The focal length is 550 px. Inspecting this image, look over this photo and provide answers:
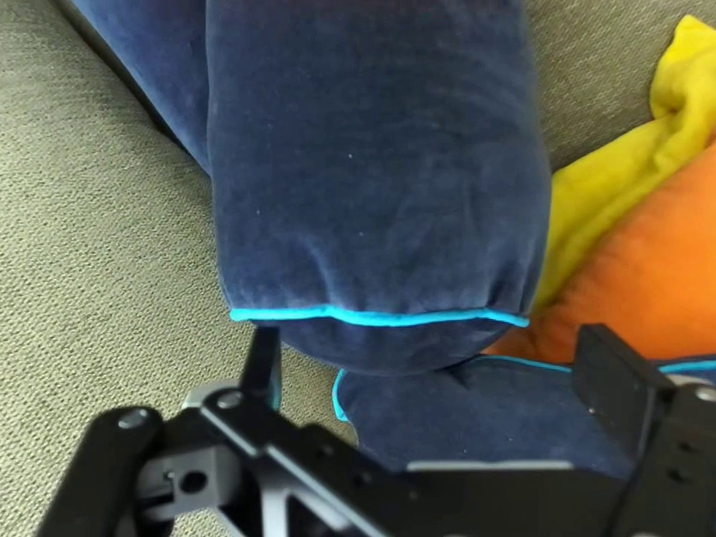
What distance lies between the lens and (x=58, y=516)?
3.18 inches

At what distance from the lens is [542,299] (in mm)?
422

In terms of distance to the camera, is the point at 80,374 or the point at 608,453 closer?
the point at 608,453

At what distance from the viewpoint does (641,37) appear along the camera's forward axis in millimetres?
431

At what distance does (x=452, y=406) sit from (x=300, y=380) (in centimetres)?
18.7

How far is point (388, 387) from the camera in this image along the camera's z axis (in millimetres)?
279

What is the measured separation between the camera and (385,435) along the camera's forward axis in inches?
10.92

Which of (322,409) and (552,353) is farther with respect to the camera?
(322,409)

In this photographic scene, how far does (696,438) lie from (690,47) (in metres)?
0.421

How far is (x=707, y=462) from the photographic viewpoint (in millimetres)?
90

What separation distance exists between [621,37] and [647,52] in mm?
23

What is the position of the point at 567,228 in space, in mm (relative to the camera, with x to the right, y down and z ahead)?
(164, -31, 438)

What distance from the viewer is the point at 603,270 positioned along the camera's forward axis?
37.2 cm

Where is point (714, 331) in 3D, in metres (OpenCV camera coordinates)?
(0.199, 0.036, 0.319)

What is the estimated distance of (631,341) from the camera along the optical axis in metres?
0.340

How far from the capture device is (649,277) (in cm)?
34.7

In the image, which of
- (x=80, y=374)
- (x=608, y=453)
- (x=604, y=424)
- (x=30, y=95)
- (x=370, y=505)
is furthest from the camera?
(x=30, y=95)

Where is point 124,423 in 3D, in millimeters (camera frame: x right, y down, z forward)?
(-45, 30, 103)

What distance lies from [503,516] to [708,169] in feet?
1.111

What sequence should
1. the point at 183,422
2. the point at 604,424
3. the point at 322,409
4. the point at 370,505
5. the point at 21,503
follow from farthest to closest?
the point at 322,409 > the point at 21,503 > the point at 604,424 > the point at 183,422 > the point at 370,505

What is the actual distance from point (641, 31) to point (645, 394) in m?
0.394

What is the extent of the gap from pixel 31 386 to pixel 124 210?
0.131 m

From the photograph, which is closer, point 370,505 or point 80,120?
point 370,505
